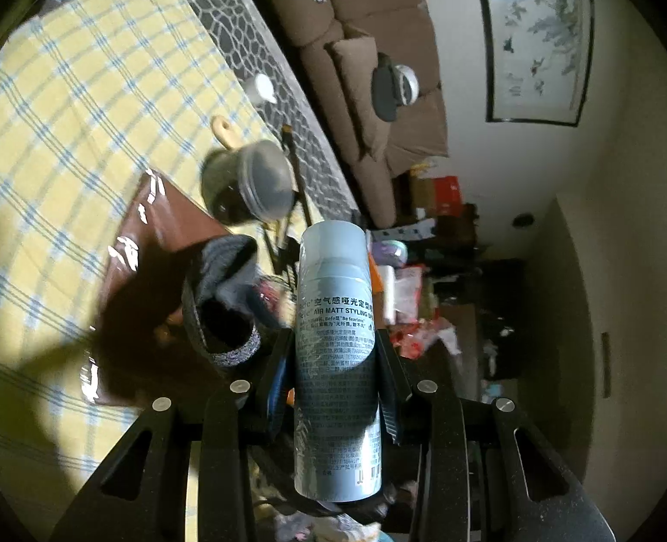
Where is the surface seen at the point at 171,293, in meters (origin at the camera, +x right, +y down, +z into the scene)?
(-0.125, 0.017, 0.179)

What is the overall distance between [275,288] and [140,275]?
188 millimetres

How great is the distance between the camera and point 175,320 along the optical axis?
180 mm

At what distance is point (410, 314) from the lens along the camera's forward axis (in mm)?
764

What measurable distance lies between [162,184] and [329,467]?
8.19 inches

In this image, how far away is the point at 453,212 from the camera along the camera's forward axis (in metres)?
2.275

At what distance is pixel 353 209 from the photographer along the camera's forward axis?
0.761 metres

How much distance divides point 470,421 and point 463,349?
228.8 centimetres

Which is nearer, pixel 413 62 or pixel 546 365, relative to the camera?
pixel 413 62

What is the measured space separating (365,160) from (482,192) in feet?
6.154

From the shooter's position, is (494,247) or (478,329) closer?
(478,329)

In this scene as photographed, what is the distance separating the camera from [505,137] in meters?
1.697

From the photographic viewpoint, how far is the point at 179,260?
18.7 cm

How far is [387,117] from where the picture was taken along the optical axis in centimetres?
96.6

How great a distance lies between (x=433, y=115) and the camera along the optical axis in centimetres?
140.4

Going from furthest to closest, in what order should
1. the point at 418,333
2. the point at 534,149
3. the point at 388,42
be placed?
the point at 534,149 > the point at 388,42 > the point at 418,333

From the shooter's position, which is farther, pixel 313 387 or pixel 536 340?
pixel 536 340

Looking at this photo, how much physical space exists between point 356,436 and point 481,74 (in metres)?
2.065

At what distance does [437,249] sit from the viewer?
2.900 metres

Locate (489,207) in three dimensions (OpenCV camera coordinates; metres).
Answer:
(1.765, -0.719, 2.578)

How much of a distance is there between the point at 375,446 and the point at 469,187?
2.779 meters

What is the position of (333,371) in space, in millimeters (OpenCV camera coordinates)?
(0, 38, 95)

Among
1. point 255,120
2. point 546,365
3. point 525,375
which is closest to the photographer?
point 255,120
